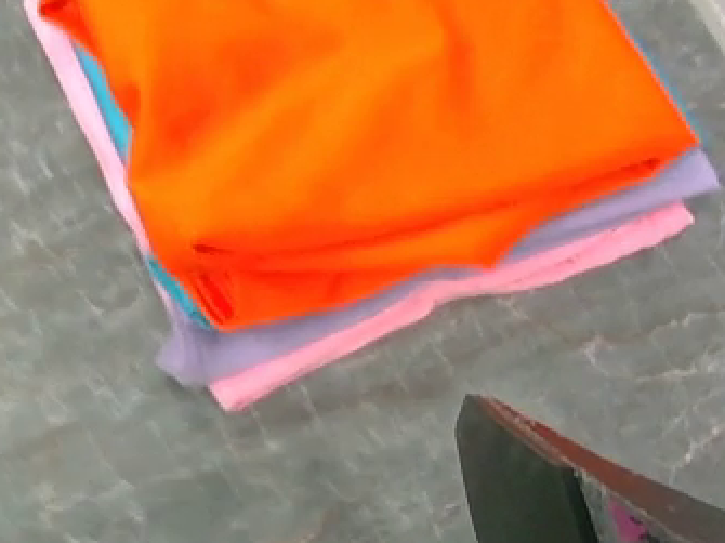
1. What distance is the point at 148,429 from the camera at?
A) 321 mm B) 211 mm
A)
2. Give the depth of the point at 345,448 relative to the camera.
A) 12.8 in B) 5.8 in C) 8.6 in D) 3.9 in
A)
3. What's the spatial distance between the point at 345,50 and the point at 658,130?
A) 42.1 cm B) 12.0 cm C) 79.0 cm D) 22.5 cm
B)
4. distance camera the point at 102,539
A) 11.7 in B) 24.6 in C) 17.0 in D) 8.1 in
A)
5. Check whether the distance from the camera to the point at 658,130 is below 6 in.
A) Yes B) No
B)
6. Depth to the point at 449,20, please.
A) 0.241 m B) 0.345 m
B)
